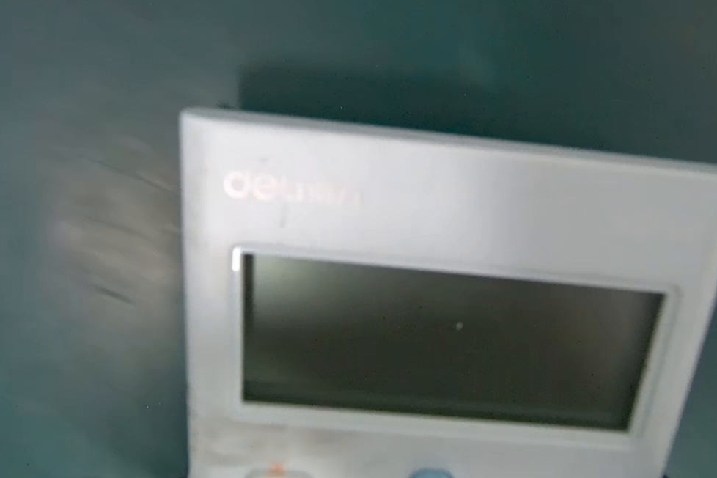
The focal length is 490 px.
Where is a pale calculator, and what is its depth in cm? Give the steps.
Location: (452, 302)
Edge pixels: (188, 397), (685, 397)
Span in pixels = 685 − 188 = 497 px
Actual span ≈ 7.4 cm
Depth = focal length × actual span / span in pixels = 490 × 7.4 / 497 = 7.3 cm
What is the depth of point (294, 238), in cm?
6.6
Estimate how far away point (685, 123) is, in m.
0.080
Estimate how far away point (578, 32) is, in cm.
7.5
